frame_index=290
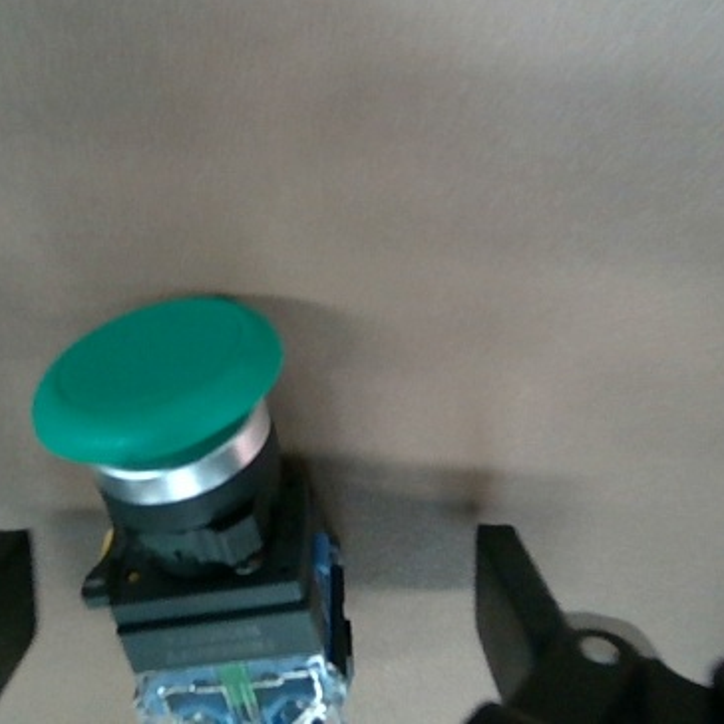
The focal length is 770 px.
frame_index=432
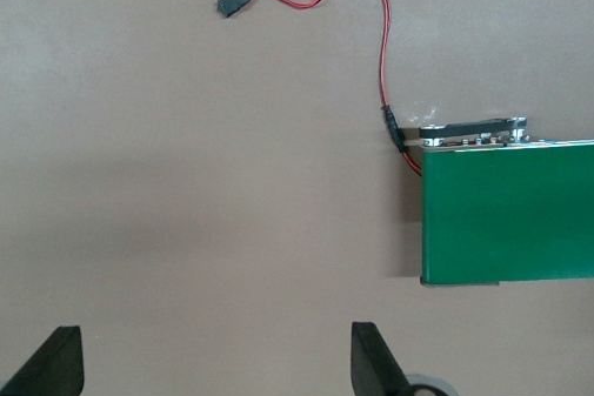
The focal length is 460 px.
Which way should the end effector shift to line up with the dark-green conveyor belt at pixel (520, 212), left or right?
right
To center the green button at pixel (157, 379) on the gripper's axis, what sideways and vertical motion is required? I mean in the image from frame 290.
left: 12mm; up: 48mm
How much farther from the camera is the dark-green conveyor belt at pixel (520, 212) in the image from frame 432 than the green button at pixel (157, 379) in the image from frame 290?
365mm
